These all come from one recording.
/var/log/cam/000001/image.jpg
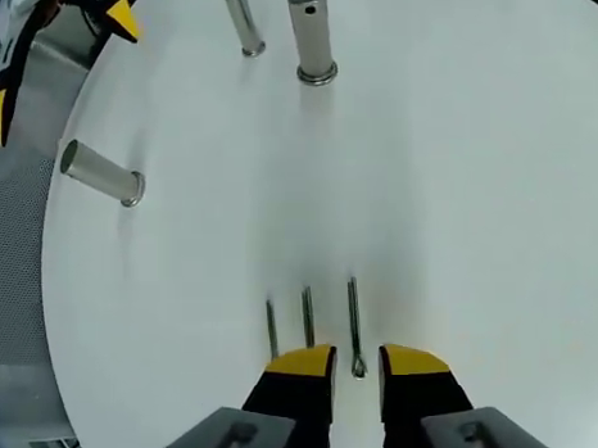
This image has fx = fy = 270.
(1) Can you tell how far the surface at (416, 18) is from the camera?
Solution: 16.2 centimetres
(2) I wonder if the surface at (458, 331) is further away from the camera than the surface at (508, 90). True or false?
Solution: false
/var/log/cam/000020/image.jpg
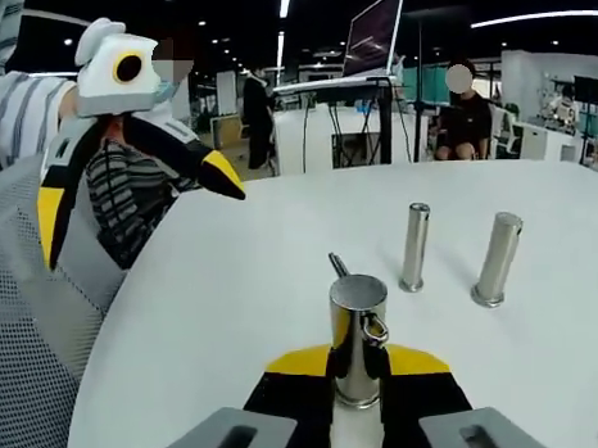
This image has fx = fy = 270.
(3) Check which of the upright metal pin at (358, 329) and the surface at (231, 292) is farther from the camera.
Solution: the surface at (231, 292)
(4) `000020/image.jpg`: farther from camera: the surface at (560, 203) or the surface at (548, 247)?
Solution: the surface at (560, 203)
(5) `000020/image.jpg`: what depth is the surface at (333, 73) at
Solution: 486.6 centimetres
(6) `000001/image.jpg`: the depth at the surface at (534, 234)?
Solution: 11.6 centimetres
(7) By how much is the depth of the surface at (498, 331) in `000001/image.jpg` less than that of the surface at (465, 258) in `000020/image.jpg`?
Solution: 9.0 centimetres
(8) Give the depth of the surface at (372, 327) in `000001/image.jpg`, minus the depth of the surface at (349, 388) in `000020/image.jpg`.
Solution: 2.4 centimetres
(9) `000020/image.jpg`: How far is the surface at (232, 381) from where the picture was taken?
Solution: 12.6 centimetres
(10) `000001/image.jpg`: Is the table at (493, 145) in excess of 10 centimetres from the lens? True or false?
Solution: true
